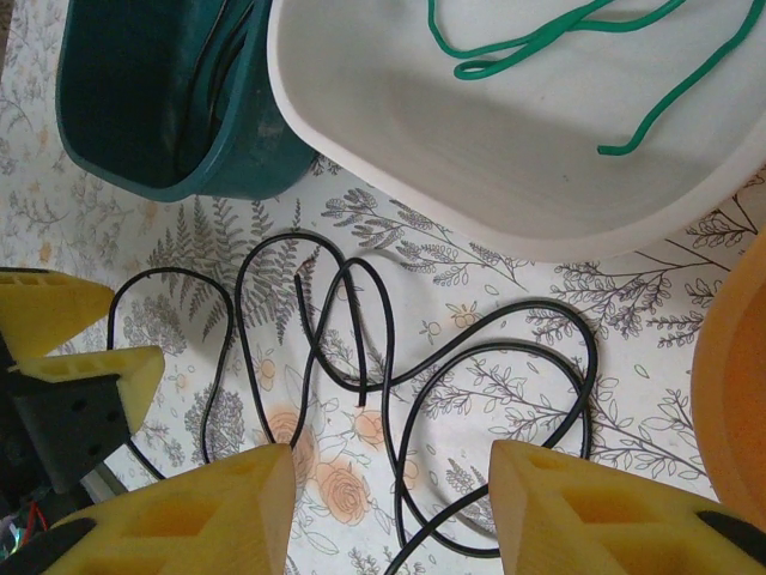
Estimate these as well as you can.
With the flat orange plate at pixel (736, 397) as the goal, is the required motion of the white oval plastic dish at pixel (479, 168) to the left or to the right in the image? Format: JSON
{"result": "right"}

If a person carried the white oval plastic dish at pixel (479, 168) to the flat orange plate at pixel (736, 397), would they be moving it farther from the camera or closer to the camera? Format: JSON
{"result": "closer"}

